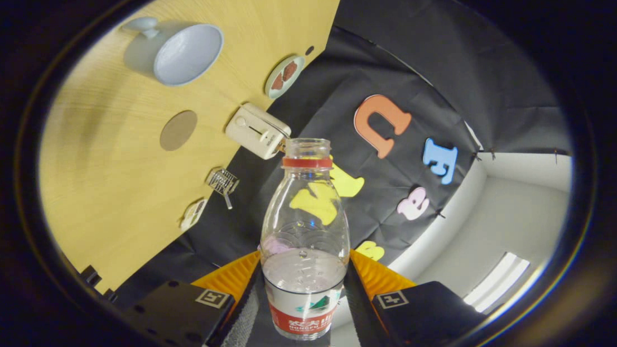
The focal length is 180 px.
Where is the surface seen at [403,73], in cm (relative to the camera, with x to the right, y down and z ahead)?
(54.7, -66.9, 79.8)

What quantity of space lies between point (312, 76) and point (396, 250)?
4.731 feet

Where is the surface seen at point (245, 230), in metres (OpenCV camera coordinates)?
(-0.356, 0.364, 0.941)

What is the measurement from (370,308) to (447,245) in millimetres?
2185

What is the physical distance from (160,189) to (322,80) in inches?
33.05

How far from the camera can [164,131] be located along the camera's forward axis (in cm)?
25.5

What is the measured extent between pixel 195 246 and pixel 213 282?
1199 mm

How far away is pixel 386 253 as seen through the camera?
117.5cm

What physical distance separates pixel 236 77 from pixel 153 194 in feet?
1.225

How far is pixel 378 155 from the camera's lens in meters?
0.940

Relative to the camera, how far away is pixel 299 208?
0.099 m

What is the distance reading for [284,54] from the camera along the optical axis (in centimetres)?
45.0

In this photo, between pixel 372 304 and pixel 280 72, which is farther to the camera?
pixel 280 72

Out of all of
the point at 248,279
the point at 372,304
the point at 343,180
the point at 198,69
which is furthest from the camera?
the point at 343,180

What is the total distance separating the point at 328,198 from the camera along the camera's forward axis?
0.339 ft

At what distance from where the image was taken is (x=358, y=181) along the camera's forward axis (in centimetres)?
96.6

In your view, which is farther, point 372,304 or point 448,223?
point 448,223

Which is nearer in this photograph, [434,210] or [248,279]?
[248,279]

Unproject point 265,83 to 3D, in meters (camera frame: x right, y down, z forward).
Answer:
(-0.134, -0.333, 0.509)

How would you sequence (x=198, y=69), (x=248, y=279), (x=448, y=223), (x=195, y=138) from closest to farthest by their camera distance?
(x=248, y=279) < (x=198, y=69) < (x=195, y=138) < (x=448, y=223)

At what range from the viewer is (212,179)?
1.954ft

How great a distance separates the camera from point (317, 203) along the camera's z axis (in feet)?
0.328

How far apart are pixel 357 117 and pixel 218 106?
2.242ft
